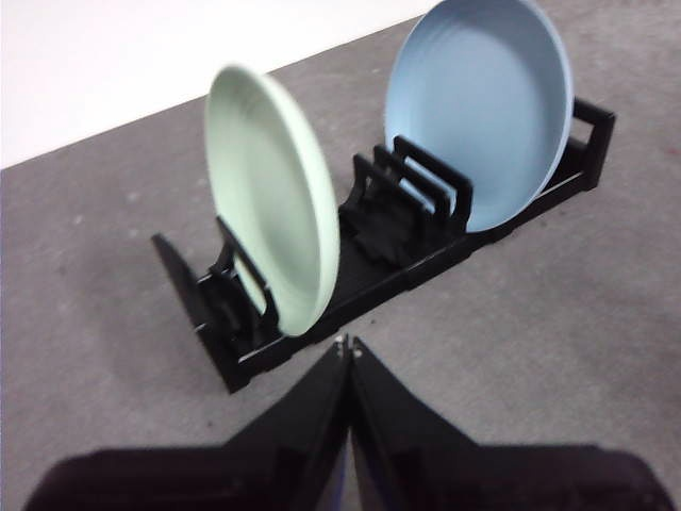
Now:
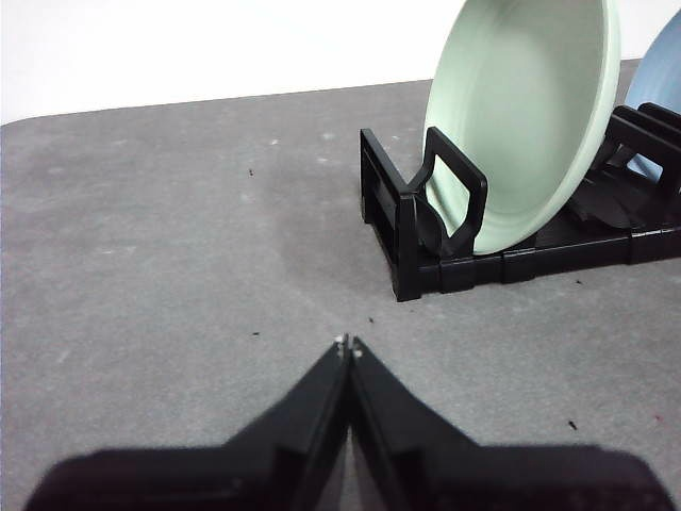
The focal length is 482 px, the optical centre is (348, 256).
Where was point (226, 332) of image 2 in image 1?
hidden
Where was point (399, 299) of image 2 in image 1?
[232, 391]
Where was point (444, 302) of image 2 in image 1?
[270, 381]
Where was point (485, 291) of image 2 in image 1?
[302, 356]
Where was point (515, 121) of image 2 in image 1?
[285, 207]
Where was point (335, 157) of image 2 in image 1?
[147, 224]
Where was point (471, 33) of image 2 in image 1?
[226, 124]
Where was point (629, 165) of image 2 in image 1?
[400, 184]
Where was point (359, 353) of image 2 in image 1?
on the gripper
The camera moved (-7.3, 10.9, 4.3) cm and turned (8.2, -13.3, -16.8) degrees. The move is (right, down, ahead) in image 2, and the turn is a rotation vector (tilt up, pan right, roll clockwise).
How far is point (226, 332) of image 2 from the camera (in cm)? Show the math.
Match in image 1: hidden, so can't triangulate
Estimated depth: about 30.6 cm
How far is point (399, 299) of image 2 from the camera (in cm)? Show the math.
Match in image 1: (232, 391)
Lens distortion: small
With the camera's turn undone = (232, 391) rotated by (-8.2, 13.3, 16.8) degrees = (298, 437)
Shift in y = 437 - 299 = 138 px
Pixels from centre = 437 - 256 = 181 px
Depth = (focal length * move down - pixels from centre * move ahead) / shift = (482 * 10.9 - 181 * 4.3) / 138 = (5253.8 - 778.3) / 138 = 4475.5 / 138 = 32.4 cm
